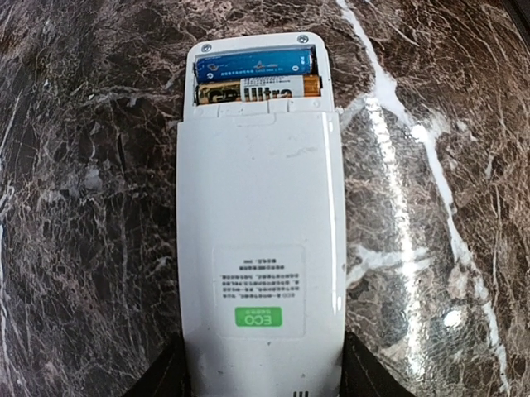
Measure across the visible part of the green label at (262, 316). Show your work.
Physical size ~ 1.4 cm
Opposite edges: (235, 316), (281, 316)
Size in pixels = 281 - 235 = 46 px
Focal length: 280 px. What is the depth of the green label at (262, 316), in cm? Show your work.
Distance = focal length * physical size / size in pixels = 280 * 1.4 / 46 = 8.5 cm
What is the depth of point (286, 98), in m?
0.090
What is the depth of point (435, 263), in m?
0.095
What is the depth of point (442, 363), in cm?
8.9
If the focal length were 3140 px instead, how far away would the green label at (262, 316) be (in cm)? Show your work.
Distance = focal length * physical size / size in pixels = 3140 * 1.4 / 46 = 95.6 cm
